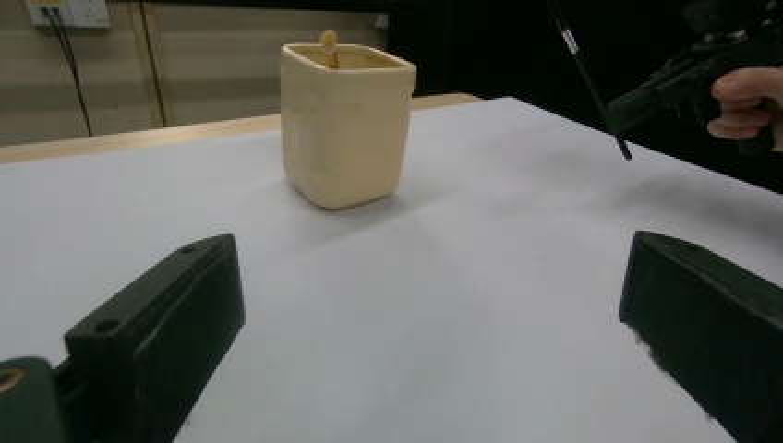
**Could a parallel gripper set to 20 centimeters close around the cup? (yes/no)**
yes

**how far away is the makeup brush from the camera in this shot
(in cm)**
23.7 centimeters

